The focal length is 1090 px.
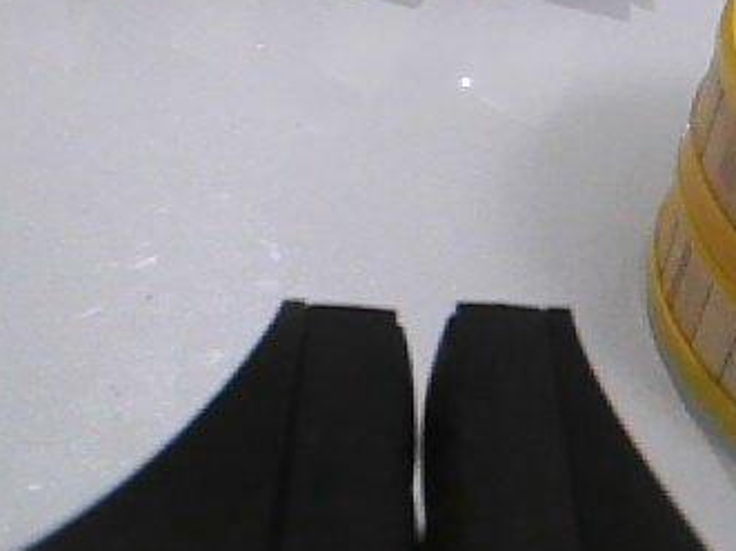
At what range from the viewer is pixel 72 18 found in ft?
1.87

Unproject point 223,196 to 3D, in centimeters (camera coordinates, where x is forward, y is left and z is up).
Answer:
(48.1, 6.3, 3.5)

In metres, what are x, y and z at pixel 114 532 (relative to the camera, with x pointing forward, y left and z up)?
(0.078, 0.017, -0.017)

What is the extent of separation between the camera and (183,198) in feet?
1.57

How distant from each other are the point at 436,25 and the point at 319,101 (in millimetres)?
96

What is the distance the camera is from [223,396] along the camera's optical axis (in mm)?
98

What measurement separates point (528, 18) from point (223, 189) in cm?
21.7

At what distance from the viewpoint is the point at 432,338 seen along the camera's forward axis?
1.415 ft

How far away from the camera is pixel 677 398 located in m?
0.42

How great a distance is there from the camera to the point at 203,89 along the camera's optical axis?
535 millimetres

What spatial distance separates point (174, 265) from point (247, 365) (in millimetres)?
354

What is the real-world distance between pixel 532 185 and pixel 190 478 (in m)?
0.43

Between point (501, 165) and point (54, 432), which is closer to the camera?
point (54, 432)

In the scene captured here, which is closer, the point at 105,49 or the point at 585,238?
the point at 585,238

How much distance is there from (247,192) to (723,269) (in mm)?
210

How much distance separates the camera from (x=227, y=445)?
0.296ft

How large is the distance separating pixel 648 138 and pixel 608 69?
0.189 ft

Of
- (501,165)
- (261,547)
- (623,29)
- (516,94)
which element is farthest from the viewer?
(623,29)

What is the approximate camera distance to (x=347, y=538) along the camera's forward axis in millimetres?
81

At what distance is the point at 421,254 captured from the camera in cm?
46.3

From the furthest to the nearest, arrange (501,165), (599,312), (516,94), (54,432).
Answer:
(516,94) → (501,165) → (599,312) → (54,432)

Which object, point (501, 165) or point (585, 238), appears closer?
point (585, 238)

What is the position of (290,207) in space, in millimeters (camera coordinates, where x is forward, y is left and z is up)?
(479, 34, 30)
